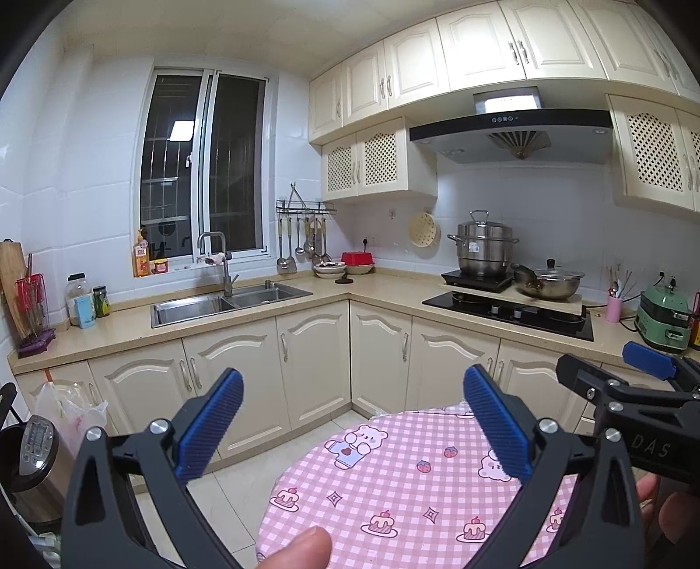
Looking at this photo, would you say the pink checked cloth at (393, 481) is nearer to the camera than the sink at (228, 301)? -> yes
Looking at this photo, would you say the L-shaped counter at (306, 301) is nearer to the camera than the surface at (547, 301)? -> no
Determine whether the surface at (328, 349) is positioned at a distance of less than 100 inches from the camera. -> yes
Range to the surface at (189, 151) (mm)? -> 1274
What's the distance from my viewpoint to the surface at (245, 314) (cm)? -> 106
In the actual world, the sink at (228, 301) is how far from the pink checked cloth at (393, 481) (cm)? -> 117
